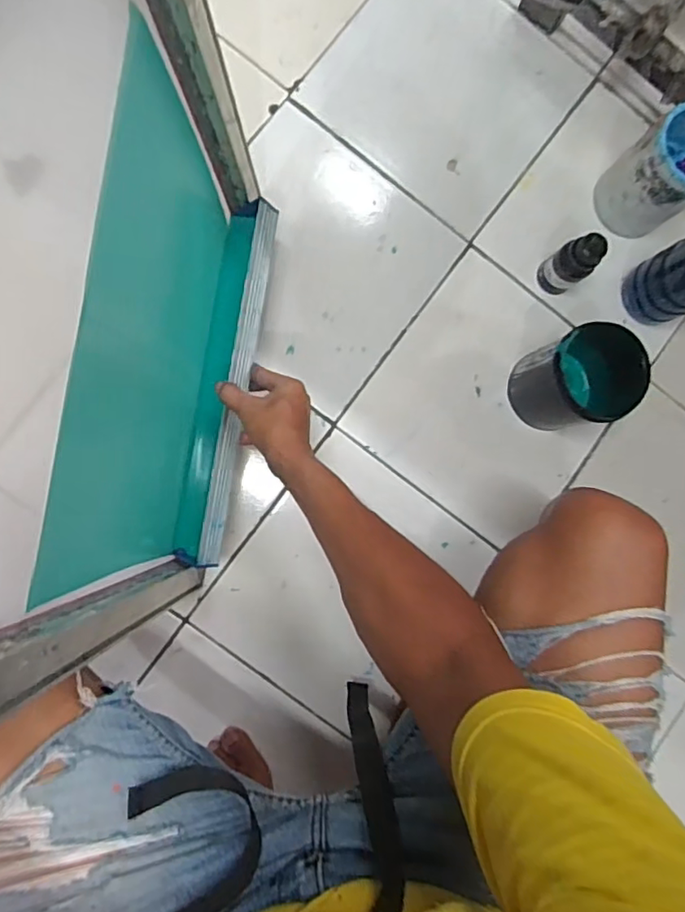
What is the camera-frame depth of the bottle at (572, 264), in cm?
71.2
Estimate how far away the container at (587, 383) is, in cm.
68.3
